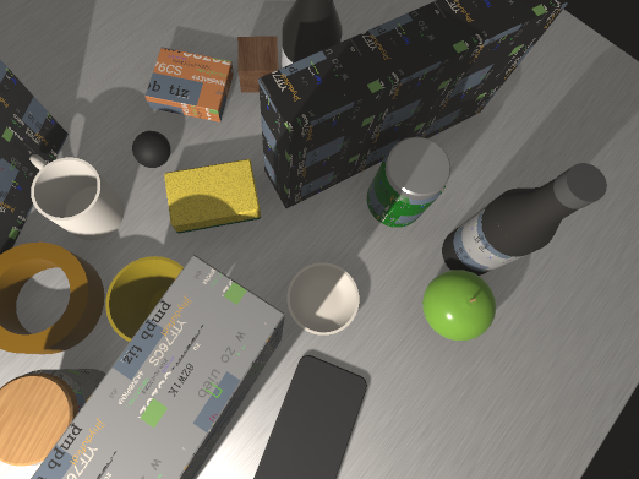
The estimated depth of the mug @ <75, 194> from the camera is 551 mm.
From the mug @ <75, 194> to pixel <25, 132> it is 86 mm.
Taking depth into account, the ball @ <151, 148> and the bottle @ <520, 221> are 388 mm apart.
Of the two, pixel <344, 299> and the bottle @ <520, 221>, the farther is pixel <344, 299>.
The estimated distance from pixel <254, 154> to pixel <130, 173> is 148 mm.
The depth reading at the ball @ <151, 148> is 534 mm.
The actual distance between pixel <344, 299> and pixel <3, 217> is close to 375 mm.
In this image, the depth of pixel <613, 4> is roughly 1708 mm.
